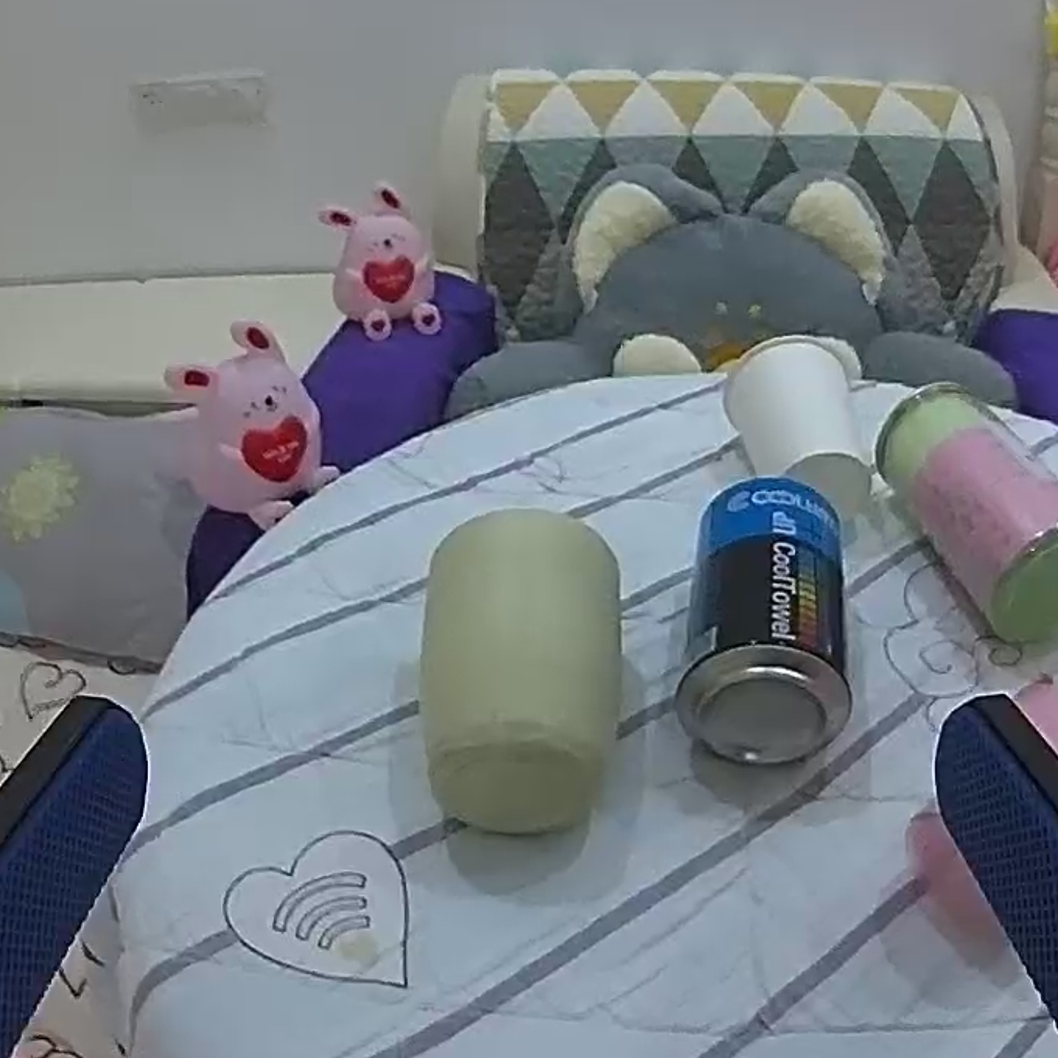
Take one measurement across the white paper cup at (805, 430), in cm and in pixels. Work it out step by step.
Actual span ≈ 6.2 cm
Edges: (740, 446), (856, 418)
Span in pixels = √((856 − 740)² + (446 − 418)²) = 119 px
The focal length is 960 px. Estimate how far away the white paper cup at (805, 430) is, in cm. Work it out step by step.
Distance = focal length × actual span ÷ span in pixels = 960 × 6.2 ÷ 119 = 50.0 cm
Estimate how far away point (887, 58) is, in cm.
119.0
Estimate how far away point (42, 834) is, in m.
0.08
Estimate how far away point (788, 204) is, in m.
1.06
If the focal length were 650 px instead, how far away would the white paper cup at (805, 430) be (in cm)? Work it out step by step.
Distance = focal length × actual span ÷ span in pixels = 650 × 6.2 ÷ 119 = 33.9 cm
